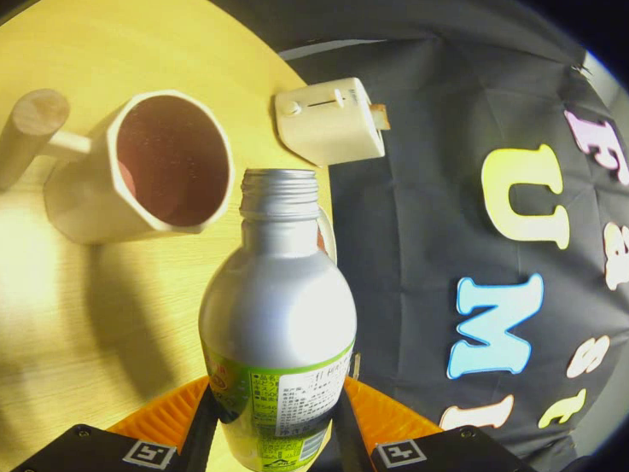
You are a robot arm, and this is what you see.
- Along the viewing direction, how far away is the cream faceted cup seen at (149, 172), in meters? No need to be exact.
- It's 0.19 m away.
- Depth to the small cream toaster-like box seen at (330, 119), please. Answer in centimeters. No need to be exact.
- Looks like 41 cm.
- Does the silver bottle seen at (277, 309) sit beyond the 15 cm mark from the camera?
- no
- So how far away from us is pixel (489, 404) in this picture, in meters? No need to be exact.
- It's 0.59 m away.
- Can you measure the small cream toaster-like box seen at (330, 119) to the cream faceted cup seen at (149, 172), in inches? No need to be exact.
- Roughly 12 in.
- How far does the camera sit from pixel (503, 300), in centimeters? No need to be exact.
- The depth is 63 cm.
